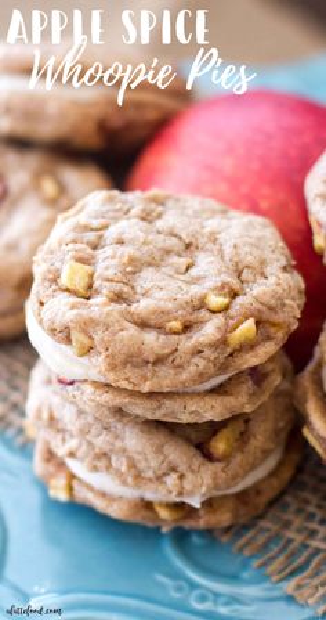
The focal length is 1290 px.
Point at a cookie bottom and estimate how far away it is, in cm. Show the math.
Location: (170, 512)
Endpoints: (51, 490), (275, 496)
Size in pixels = √((275 - 51)² + (496 - 490)²) = 224 px
Actual size ≈ 6.1 cm
Depth = focal length × actual size / size in pixels = 1290 × 6.1 / 224 = 35.1 cm
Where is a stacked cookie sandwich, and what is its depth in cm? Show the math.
Location: (162, 360)
Endpoints: (151, 194), (176, 523)
Size in pixels = √((176 - 151)² + (523 - 194)²) = 330 px
Actual size ≈ 8.4 cm
Depth = focal length × actual size / size in pixels = 1290 × 8.4 / 330 = 32.8 cm
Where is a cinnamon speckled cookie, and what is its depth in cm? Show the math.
Location: (160, 291)
Endpoints: (31, 296), (301, 288)
Size in pixels = √((301 - 31)² + (296 - 288)²) = 270 px
Actual size ≈ 6.7 cm
Depth = focal length × actual size / size in pixels = 1290 × 6.7 / 270 = 32.0 cm
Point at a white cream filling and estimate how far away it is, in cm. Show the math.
Location: (148, 496)
Endpoints: (76, 476), (278, 462)
Size in pixels = √((278 - 76)² + (476 - 462)²) = 202 px
Actual size ≈ 5.4 cm
Depth = focal length × actual size / size in pixels = 1290 × 5.4 / 202 = 34.5 cm
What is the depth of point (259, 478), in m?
0.354
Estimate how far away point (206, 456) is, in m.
0.338
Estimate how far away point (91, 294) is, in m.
0.320
